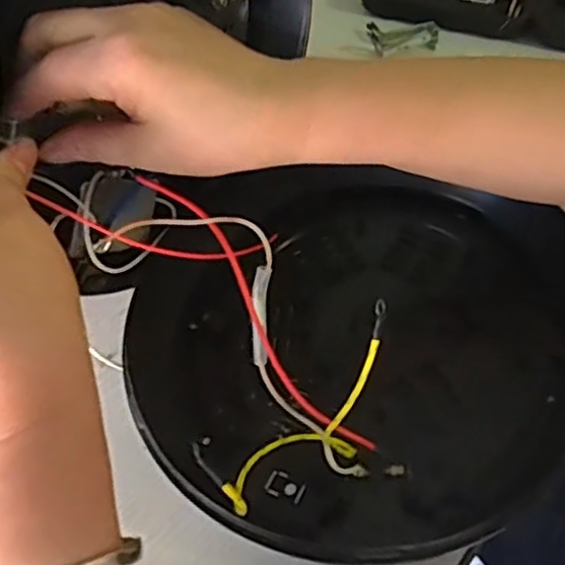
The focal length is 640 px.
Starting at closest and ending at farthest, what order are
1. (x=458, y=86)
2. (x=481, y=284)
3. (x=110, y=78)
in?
(x=110, y=78) < (x=458, y=86) < (x=481, y=284)

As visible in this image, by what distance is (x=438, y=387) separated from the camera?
0.358 m

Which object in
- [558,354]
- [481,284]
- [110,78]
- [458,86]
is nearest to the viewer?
[110,78]

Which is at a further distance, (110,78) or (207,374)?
(207,374)

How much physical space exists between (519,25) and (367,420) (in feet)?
1.279

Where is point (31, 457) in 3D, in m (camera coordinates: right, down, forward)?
(-0.072, 0.050, 0.227)

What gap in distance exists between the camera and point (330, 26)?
576 millimetres

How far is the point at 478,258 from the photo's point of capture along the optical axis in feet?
1.311

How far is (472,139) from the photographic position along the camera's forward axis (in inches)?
11.53

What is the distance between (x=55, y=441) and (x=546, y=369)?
24.7 cm

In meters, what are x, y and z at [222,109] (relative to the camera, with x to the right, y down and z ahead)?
(-0.023, -0.070, 0.257)

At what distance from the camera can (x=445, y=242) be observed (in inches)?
16.13

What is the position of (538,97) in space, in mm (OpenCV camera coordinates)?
(128, -92, 294)

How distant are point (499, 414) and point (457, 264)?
0.322ft

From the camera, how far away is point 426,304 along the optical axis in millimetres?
384

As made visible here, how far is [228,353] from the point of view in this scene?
0.378 metres

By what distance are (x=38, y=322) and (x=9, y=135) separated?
103 millimetres

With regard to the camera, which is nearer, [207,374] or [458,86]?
[458,86]

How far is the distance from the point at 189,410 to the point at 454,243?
18.5 centimetres

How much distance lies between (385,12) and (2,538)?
0.513 m

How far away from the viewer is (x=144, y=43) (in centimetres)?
24.7

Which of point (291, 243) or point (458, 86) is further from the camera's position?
point (291, 243)

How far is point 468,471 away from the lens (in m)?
0.328
